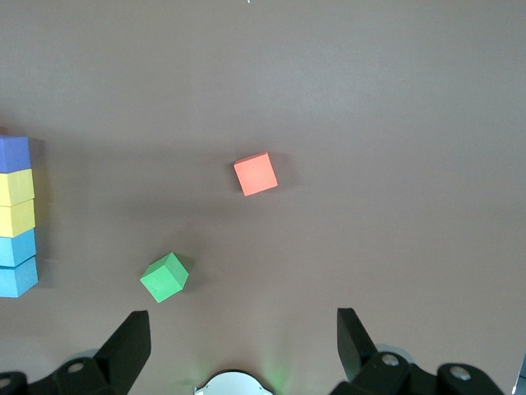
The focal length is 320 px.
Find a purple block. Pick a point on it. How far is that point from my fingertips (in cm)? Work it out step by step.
Where the fingertips would meet: pixel (243, 314), depth: about 16.4 cm
Purple block: pixel (15, 160), depth: about 56.6 cm
Forward = object depth - fingertip depth = 56.6 - 16.4 = 40.2 cm
Right of the fingertips: about -43.8 cm
Down from the fingertips: about -13.0 cm
Straight-line distance = sqrt(forward^2 + right^2 + down^2) = sqrt(40.2^2 + (-43.8)^2 + (-13.0)^2) = 60.9 cm
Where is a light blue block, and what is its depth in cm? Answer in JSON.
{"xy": [19, 279], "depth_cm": 62.8}
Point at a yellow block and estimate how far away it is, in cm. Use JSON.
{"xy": [17, 218], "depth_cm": 59.5}
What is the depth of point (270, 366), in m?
0.743
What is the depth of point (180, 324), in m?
0.712
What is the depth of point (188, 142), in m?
0.606
